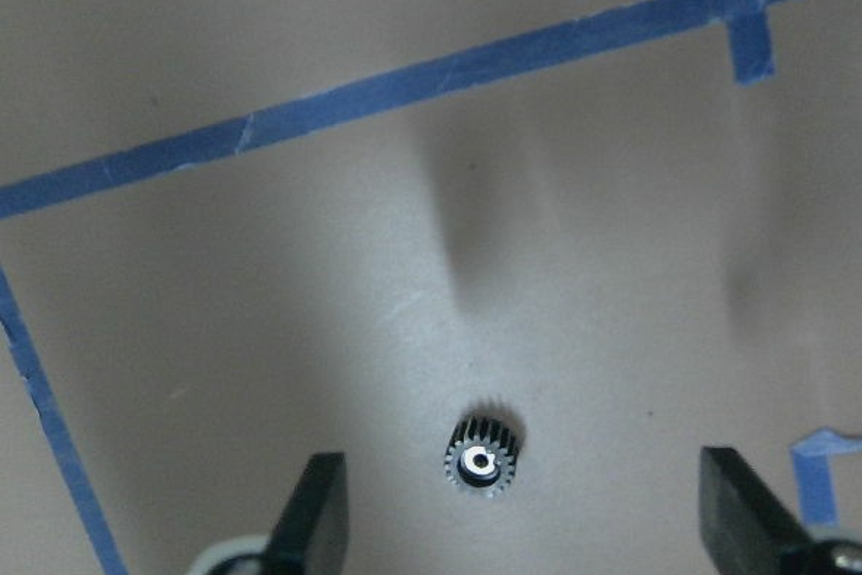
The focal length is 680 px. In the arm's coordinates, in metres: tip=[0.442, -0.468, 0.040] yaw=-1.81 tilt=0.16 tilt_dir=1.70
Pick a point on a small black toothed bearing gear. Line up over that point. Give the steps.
Small black toothed bearing gear: at (482, 456)
Going straight down, the gripper lands at: (532, 395)
Offset right in the picture: about -0.015 m
Offset up in the picture: about -0.019 m
Picture right, in the arm's axes = (cos(yaw), sin(yaw)) = (cos(-1.81), sin(-1.81)) = (-0.237, -0.972)
Picture up, in the arm's axes = (-sin(yaw), cos(yaw)) = (0.972, -0.237)
Move = offset right * picture right + offset up * picture up = -0.015 * (-0.237, -0.972) + (-0.019) * (0.972, -0.237) = (-0.015, 0.019) m
New position = tip + move = (0.442, -0.468) + (-0.015, 0.019) = (0.427, -0.449) m
Distance to move = sqrt((-0.015)^2 + 0.019^2) = 0.024 m
Already lined up (within 0.02 m)? 0.024 >= 0.02, so no
